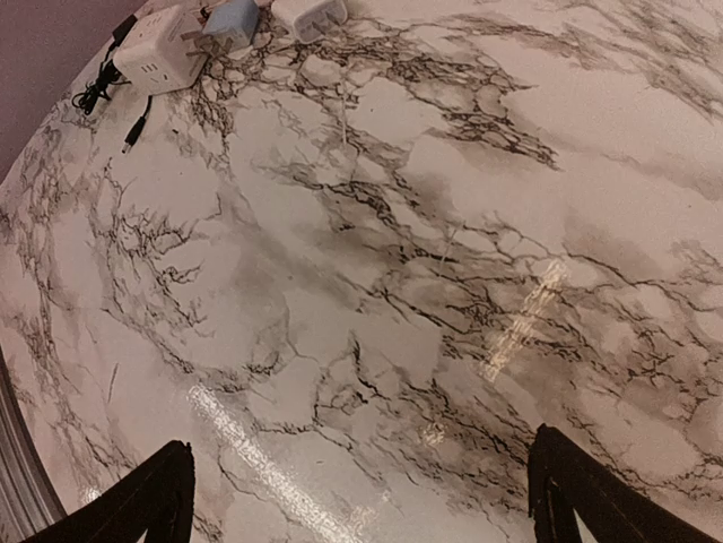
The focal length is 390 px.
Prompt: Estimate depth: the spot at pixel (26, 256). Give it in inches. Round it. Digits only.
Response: 12

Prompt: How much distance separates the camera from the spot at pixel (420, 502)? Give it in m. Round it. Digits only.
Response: 0.15

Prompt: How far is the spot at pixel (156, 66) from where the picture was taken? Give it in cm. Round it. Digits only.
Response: 25

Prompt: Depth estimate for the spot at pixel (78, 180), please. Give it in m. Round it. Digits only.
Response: 0.30

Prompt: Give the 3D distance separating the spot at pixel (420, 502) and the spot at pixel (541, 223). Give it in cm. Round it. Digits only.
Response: 14

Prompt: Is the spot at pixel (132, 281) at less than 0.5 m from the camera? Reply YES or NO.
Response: YES

